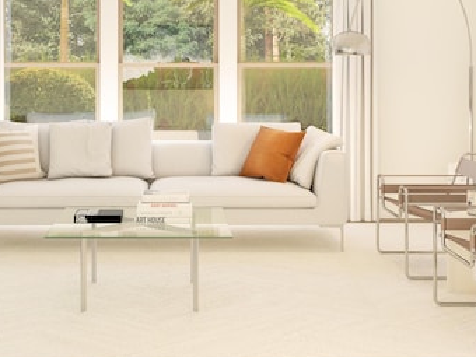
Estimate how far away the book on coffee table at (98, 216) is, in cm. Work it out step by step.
Edges: (73, 216), (124, 216)
Physical size ≈ 29.8 cm
Apparent size = 124 - 73 = 51 px
Focal length ≈ 940 px
Depth = focal length * physical size / apparent size = 940 * 29.8 / 51 = 549.3 cm
